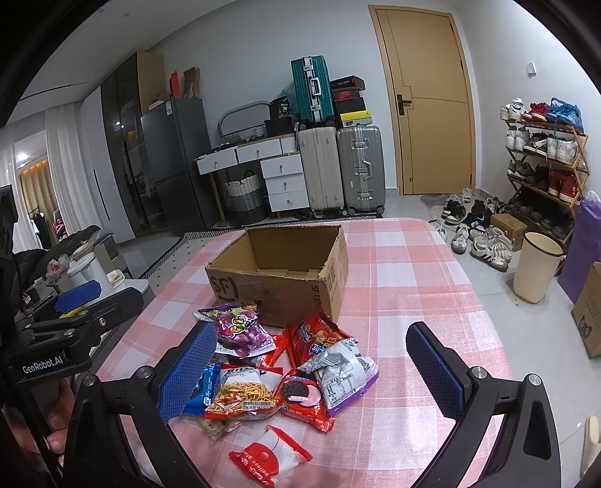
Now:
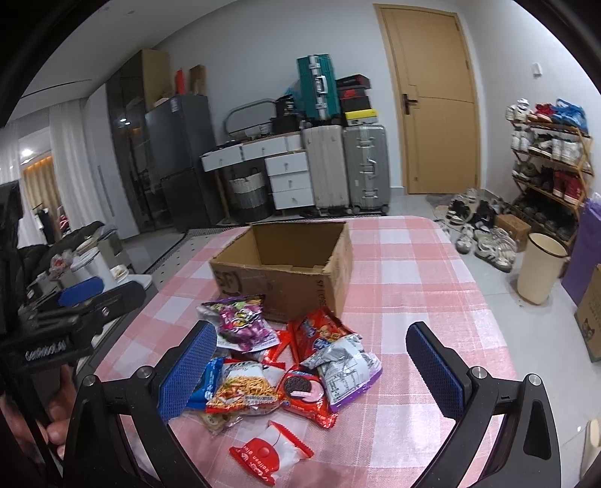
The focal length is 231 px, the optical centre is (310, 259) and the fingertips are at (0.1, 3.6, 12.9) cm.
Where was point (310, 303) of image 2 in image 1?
[306, 307]
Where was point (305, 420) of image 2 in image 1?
[303, 424]
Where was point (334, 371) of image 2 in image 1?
[330, 375]
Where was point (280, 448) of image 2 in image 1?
[278, 452]
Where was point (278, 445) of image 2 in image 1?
[276, 449]
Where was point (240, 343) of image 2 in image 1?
[237, 349]
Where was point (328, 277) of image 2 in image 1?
[323, 282]
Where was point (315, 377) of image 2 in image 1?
[312, 382]
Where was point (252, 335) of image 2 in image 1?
[249, 340]
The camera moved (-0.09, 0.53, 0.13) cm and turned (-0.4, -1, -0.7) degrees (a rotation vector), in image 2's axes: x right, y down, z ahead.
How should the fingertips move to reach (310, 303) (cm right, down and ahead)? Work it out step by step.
Same point in image 1: (306, 307)
Lens distortion: small
With the camera's turn undone = (306, 307) rotated by (0.4, 1, 0.7) degrees = (309, 305)
Disparity in y = 305 − 303 = 2 px, too small to triangulate
Depth ≈ 32.0 cm
Right of the camera = (x − centre x) × depth / focal length = (310 − 310) × 32.0 / 231 = 0.0 cm
Down from the camera = (y − centre y) × depth / focal length = (303 − 259) × 32.0 / 231 = 6.1 cm
Offset = (right, down, depth) − fingertips = (0.0, 6.1, 32.0) − (0.1, 3.6, 12.9) = (-0.1, 2.5, 19.1) cm
Between the fingers? no
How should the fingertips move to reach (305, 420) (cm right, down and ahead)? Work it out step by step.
Same point in image 1: (303, 424)
Lens distortion: too large to triangulate
Depth ≈ 22.1 cm
Right of the camera ≈ -0.7 cm
Down from the camera ≈ 18.7 cm
Offset = (right, down, depth) − fingertips = (-0.7, 18.7, 22.1) − (0.1, 3.6, 12.9) = (-0.8, 15.1, 9.2) cm
Between the fingers? no
